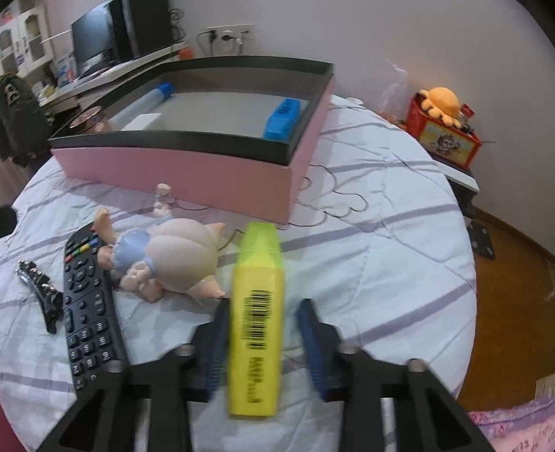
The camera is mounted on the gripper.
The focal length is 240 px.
depth reading for the pig figurine at (x=177, y=257): 10.2 cm
sensor-to-point at (x=242, y=87) distance: 29.7 cm
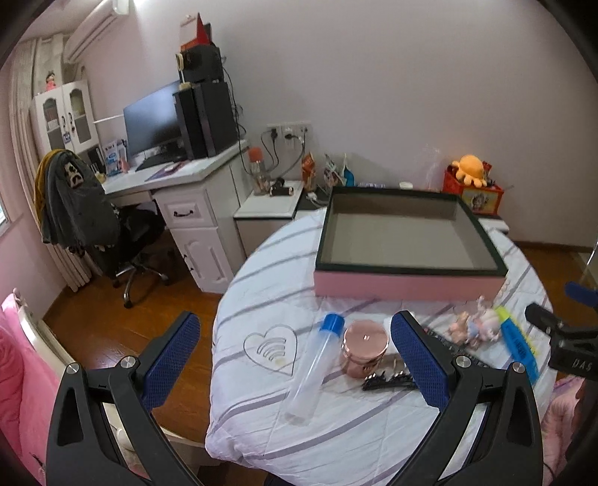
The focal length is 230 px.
depth reading for the blue cap at (x=333, y=323): 24.8 cm
sensor-to-rose-gold jar at (x=364, y=353) distance: 18.6 cm
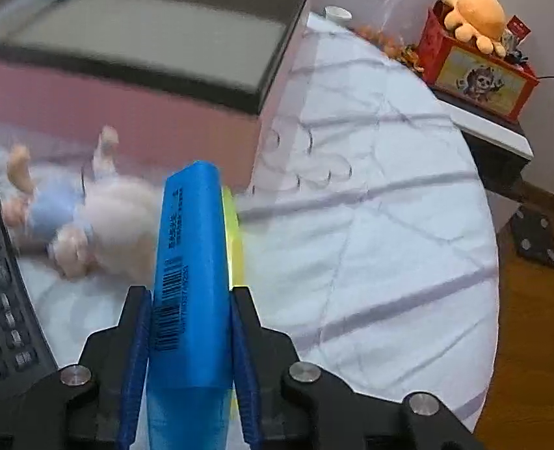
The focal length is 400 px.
depth reading for the blue rectangular case at (x=190, y=275): 11.1 cm
sensor-to-point at (x=36, y=19) distance: 28.2 cm
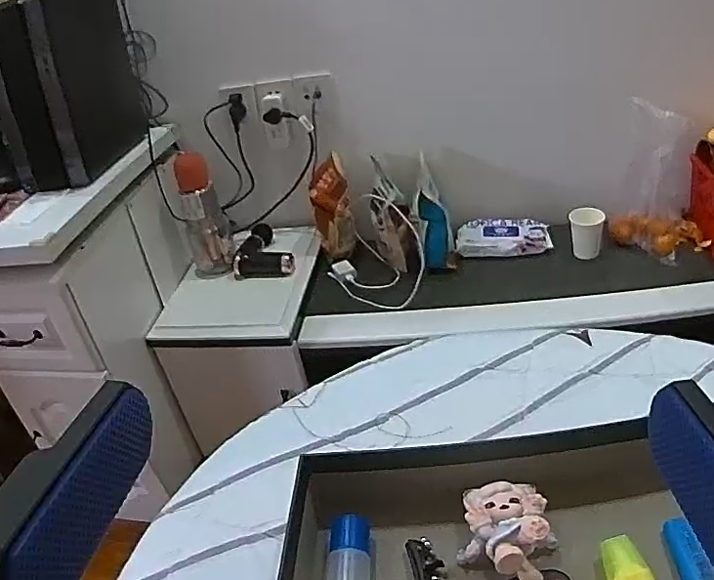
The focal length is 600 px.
depth reading for the point at (x=356, y=220): 129.1 cm
sensor-to-point at (x=7, y=174) distance: 108.9 cm
